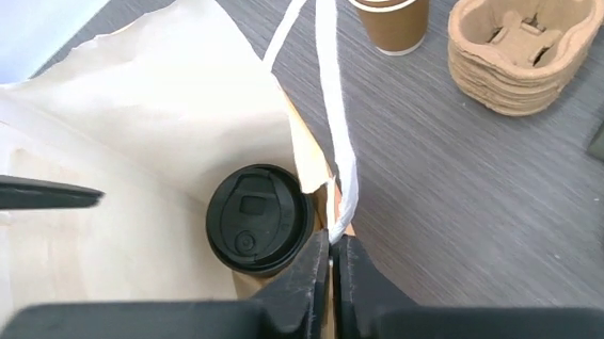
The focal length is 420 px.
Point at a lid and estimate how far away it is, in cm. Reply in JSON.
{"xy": [259, 214], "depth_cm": 31.6}
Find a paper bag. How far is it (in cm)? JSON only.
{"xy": [164, 105], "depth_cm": 24.8}
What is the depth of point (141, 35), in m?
0.21
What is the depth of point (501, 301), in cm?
36.8
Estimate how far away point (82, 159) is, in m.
0.24
